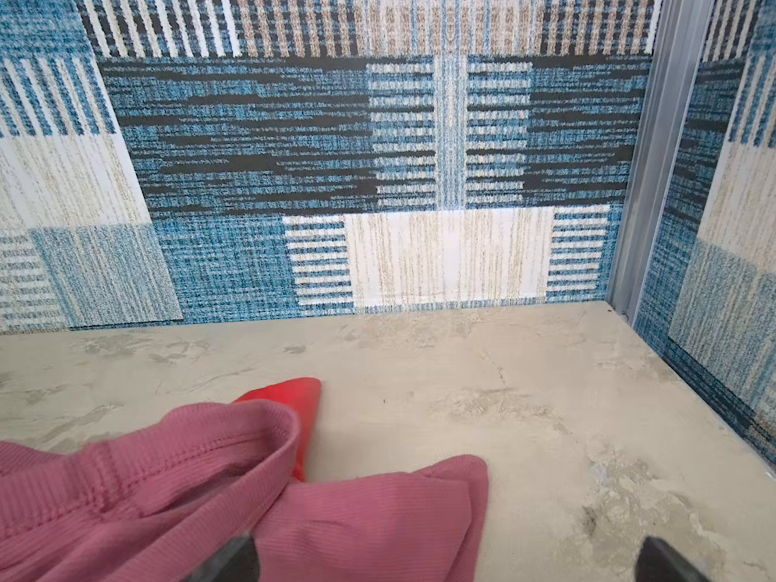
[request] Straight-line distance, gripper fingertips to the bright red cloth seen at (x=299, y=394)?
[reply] 25.8 centimetres, roughly.
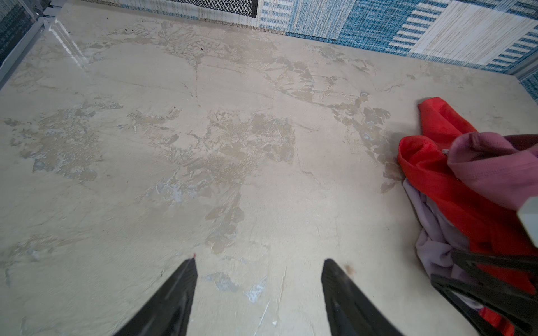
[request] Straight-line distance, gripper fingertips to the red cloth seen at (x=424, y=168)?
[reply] 31.3 centimetres, roughly.
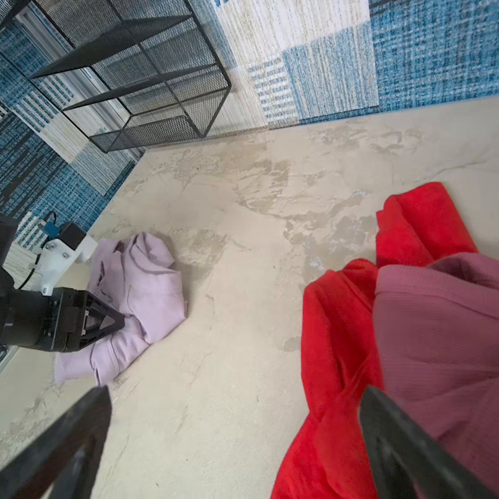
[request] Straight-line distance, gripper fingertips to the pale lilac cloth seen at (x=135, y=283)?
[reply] 34.4 centimetres, roughly.
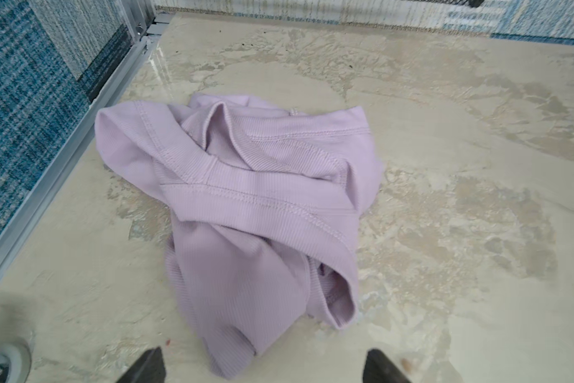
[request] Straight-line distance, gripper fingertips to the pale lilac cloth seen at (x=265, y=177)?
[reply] 12.2 centimetres, roughly.
